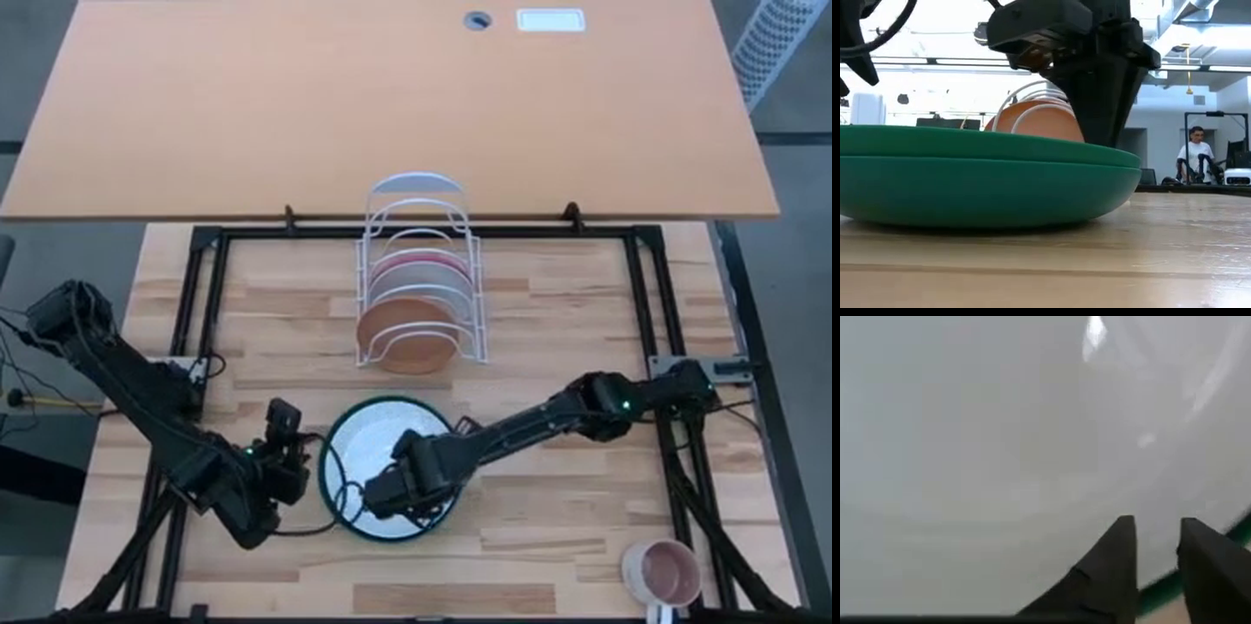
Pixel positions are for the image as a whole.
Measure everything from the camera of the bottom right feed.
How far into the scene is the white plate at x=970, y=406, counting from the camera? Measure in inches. 5.5 inches
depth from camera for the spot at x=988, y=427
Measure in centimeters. 14.1 centimeters
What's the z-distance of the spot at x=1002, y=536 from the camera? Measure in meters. 0.155 meters
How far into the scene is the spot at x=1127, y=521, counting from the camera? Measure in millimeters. 98 millimeters
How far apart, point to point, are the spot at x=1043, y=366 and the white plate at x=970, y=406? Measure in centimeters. 2.8 centimeters
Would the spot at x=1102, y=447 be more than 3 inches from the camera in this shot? yes
